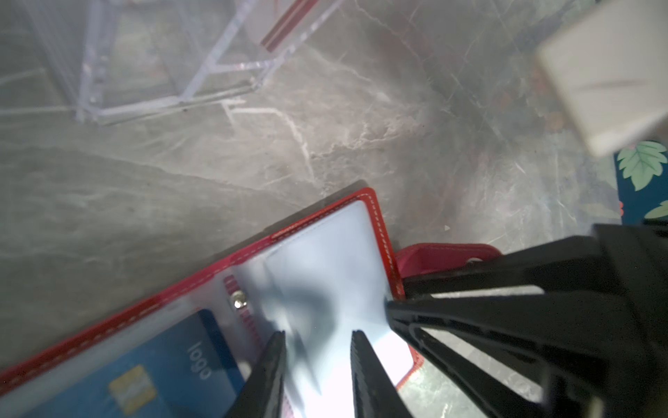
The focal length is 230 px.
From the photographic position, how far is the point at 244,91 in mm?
99

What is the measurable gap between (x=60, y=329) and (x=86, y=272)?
16 millimetres

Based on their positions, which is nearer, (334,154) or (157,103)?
(157,103)

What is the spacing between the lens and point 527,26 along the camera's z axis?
239 mm

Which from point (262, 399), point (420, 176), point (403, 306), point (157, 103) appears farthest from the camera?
point (420, 176)

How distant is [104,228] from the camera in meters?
0.08

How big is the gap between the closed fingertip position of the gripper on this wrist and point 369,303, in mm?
37

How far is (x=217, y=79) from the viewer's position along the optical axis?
94mm

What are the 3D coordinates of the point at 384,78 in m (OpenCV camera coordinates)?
(0.037, -0.073, 0.138)

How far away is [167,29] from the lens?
85 mm

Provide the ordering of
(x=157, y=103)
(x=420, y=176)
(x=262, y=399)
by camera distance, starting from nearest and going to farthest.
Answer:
(x=262, y=399)
(x=157, y=103)
(x=420, y=176)

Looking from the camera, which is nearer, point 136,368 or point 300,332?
point 136,368

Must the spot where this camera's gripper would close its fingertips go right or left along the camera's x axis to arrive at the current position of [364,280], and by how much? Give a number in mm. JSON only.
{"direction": "right", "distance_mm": 22}

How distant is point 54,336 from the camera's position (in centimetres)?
6.9

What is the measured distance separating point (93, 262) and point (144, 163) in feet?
0.11

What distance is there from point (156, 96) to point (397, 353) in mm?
158

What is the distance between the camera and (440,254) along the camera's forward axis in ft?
0.42

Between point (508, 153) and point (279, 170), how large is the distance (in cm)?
21.8

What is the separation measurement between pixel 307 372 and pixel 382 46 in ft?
0.55

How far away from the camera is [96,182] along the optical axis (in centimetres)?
7.5

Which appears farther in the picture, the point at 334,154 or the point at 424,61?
the point at 424,61

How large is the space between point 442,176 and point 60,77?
0.618 ft

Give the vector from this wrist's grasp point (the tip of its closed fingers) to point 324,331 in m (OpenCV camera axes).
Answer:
(0.002, 0.001, 0.014)

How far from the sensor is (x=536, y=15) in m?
0.25

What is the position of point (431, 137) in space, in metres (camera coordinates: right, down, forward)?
(0.074, -0.046, 0.157)

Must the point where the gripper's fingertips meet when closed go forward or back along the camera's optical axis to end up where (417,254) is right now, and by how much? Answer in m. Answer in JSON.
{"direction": "forward", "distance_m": 0.039}

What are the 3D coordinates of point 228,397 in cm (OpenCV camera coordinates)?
(-3.4, 6.4, 8.6)
